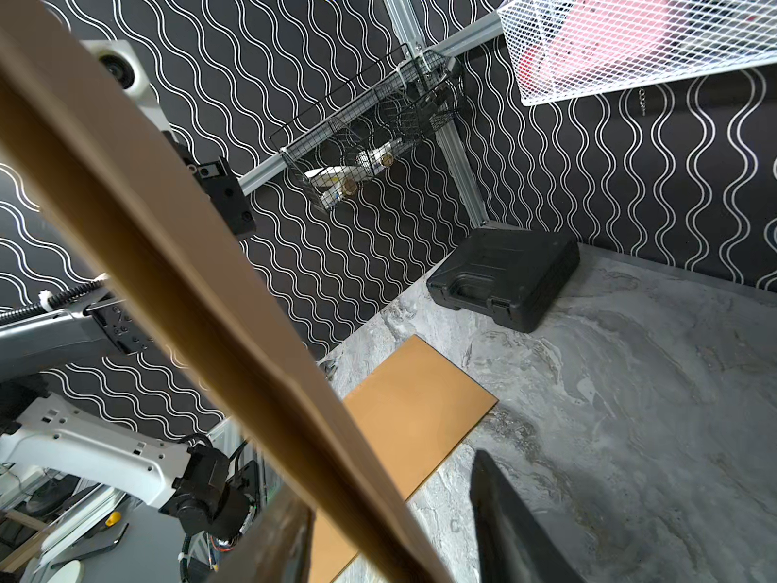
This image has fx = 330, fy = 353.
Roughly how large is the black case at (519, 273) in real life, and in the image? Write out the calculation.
Real size ≈ 23.1 cm
Opposite edges: (453, 251), (563, 288)
Size in the image = sqrt((563 - 453)^2 + (288 - 251)^2) = 116 px
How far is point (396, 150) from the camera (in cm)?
68.1
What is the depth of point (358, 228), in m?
0.807
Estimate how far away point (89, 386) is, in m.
0.656
